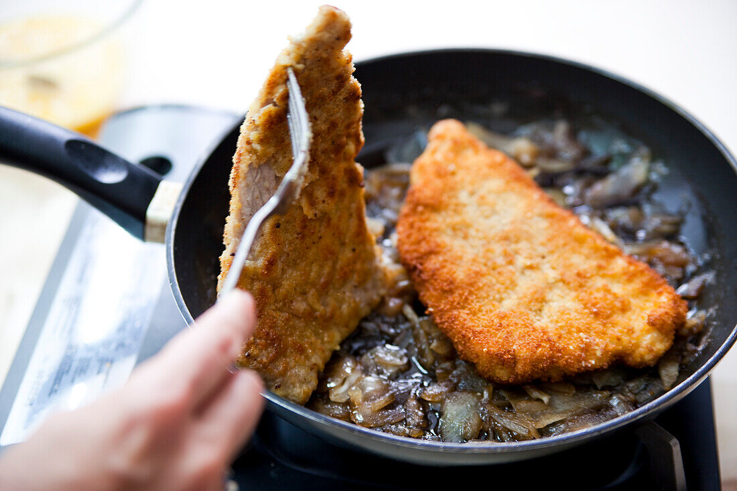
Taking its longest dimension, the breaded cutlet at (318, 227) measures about 208 mm.
